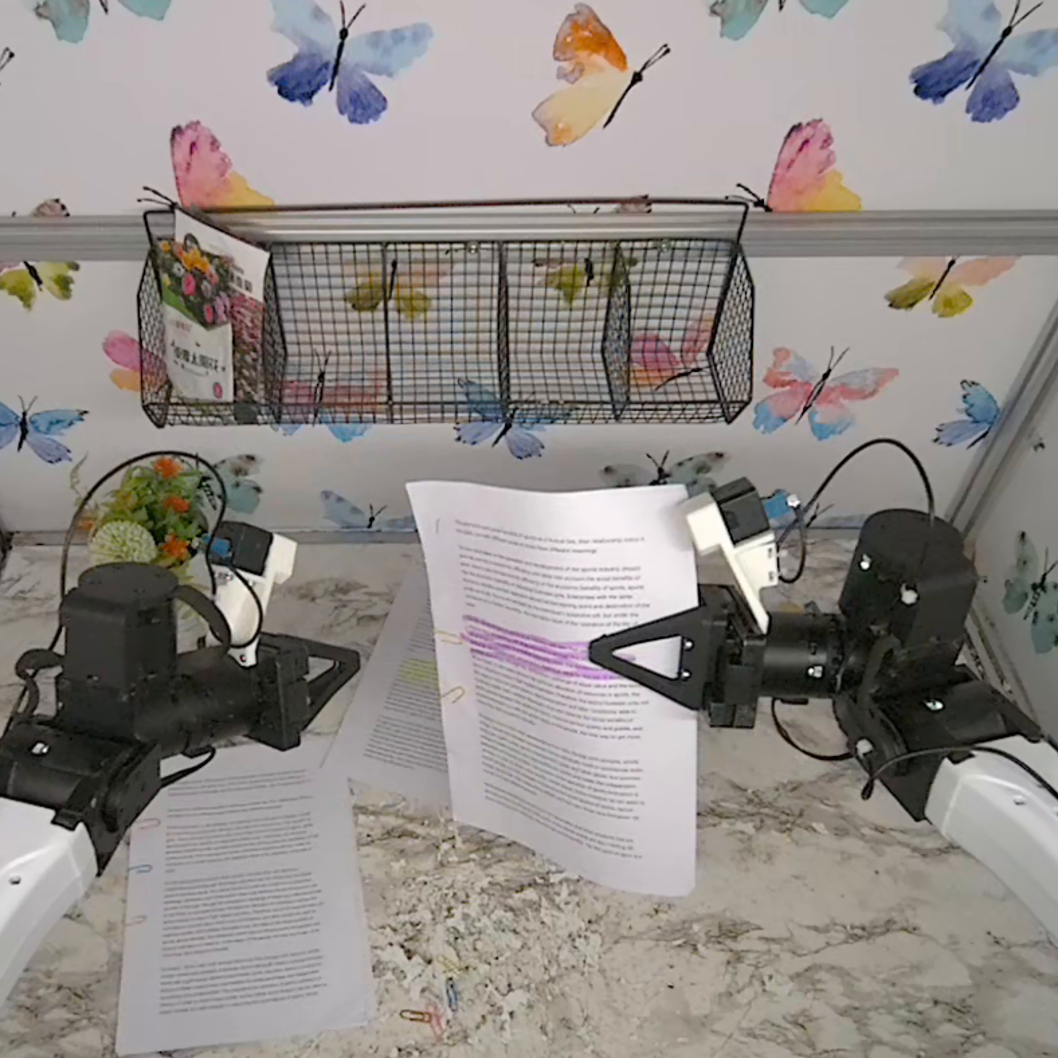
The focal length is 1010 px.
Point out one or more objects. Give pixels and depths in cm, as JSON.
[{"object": "black wire basket", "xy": [394, 314], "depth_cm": 100.1}, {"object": "colourful seed packet booklet", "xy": [200, 298], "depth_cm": 91.4}]
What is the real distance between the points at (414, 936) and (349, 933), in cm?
5.9
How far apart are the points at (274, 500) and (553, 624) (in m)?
0.635
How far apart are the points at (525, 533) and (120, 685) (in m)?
0.276
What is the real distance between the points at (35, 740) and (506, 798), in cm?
37.3
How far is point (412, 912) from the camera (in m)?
0.931
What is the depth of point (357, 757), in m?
1.025
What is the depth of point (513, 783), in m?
0.780
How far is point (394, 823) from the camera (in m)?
0.989
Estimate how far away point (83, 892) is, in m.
0.538
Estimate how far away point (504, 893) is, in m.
0.944
